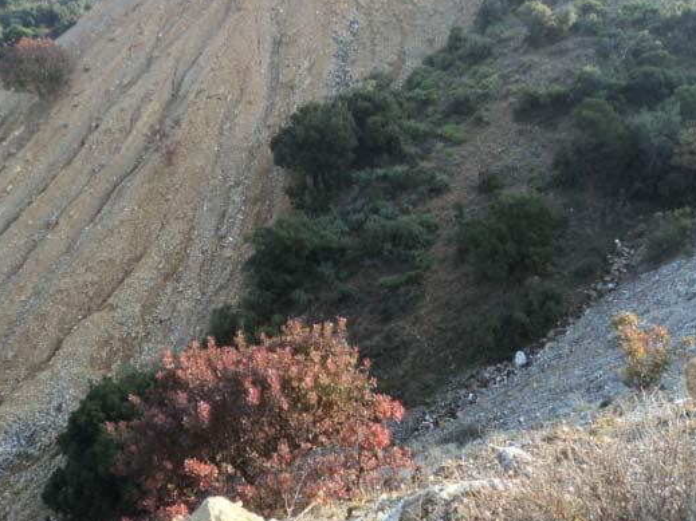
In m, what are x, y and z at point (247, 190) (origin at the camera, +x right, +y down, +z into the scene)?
(-3.55, -2.45, 21.38)

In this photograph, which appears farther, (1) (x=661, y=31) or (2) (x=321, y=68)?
(2) (x=321, y=68)

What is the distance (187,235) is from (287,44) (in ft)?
40.9

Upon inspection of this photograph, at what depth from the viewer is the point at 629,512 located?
3599mm

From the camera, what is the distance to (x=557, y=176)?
16205mm

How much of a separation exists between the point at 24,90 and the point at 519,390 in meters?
25.3

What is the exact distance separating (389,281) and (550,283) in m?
3.63

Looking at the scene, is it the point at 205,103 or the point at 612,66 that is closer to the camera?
the point at 612,66

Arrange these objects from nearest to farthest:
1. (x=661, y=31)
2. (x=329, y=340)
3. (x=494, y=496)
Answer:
(x=494, y=496) < (x=329, y=340) < (x=661, y=31)

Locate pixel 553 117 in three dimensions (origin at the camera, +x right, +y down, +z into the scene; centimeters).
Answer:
(616, -433, 1895)

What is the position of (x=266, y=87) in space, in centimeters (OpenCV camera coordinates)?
(-351, -738, 2599)

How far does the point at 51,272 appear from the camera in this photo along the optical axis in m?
19.4

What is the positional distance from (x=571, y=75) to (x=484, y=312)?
1156cm

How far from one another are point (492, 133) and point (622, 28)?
8.42 metres

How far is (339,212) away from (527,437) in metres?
11.6

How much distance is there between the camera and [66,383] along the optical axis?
15632mm

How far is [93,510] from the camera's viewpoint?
1133cm

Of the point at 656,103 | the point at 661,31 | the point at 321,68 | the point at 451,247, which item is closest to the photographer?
the point at 451,247

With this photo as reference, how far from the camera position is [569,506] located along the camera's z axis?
387cm

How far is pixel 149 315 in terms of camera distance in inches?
693

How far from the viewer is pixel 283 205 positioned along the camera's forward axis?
20.6 metres

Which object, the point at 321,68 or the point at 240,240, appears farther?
the point at 321,68

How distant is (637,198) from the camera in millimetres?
15650
